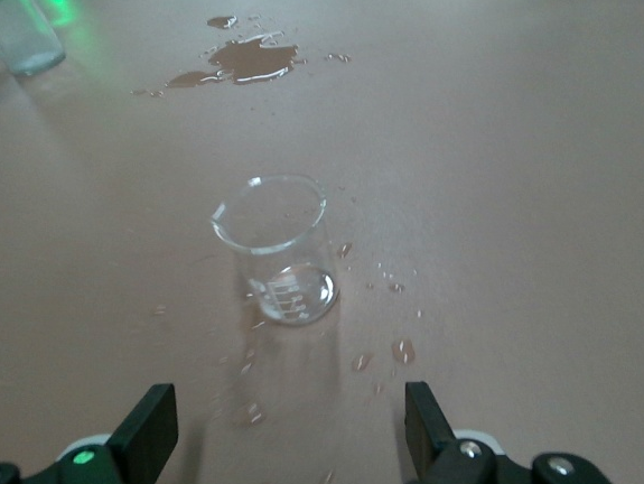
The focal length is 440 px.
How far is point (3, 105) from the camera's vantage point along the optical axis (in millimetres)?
484

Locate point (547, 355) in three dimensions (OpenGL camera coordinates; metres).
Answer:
(0.098, -0.049, -0.188)

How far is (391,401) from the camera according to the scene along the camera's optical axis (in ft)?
0.611

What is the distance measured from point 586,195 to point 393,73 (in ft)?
0.670

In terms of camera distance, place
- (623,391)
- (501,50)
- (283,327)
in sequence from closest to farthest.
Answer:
(623,391) < (283,327) < (501,50)

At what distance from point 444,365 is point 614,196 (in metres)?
0.145

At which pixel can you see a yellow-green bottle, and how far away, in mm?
(10, 18), 498 mm

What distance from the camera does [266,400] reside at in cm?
19.6

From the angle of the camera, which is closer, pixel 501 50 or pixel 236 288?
pixel 236 288

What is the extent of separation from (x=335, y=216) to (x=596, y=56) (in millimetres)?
264

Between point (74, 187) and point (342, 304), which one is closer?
point (342, 304)

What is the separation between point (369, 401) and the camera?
0.188 m

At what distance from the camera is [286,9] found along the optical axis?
0.550 meters

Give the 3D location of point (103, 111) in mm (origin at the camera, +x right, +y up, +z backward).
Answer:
(-219, 131, -429)

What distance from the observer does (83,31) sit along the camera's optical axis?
632 millimetres

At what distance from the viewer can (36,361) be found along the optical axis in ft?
0.759

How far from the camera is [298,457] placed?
0.177 metres

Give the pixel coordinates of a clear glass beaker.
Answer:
(279, 248)

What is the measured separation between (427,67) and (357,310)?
0.259 metres
